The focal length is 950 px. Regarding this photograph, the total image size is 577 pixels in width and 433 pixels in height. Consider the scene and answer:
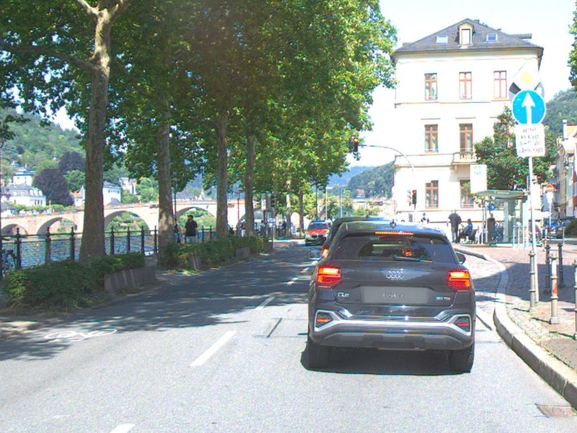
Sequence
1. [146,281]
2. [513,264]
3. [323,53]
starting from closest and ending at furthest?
[146,281] < [513,264] < [323,53]

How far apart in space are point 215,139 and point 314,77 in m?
8.63

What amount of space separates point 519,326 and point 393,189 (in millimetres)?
61306

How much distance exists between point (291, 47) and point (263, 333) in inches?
1050

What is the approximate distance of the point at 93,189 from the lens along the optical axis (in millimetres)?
23944

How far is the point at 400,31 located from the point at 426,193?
2157 centimetres

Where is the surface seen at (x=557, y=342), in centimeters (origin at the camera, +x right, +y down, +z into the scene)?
(308, 138, 1061)

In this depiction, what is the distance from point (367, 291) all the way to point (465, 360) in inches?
50.9

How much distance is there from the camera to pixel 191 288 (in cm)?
2344

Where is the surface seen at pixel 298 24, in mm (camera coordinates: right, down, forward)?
(380, -6342, 33109)

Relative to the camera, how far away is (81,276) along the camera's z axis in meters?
19.4

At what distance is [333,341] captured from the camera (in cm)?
952

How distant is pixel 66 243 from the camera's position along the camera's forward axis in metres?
32.1

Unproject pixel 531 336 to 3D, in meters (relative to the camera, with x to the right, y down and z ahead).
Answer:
(2.97, 1.40, 11.36)

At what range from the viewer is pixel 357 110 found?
48133 millimetres

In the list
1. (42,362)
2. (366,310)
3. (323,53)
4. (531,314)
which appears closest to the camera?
(366,310)

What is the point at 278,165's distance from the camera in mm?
75895

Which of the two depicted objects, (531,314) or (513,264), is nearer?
(531,314)

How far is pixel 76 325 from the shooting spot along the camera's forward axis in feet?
50.7

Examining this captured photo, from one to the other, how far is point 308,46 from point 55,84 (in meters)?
8.50

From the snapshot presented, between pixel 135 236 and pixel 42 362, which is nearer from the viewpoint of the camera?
pixel 42 362

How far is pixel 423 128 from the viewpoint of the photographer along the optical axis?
7314 centimetres
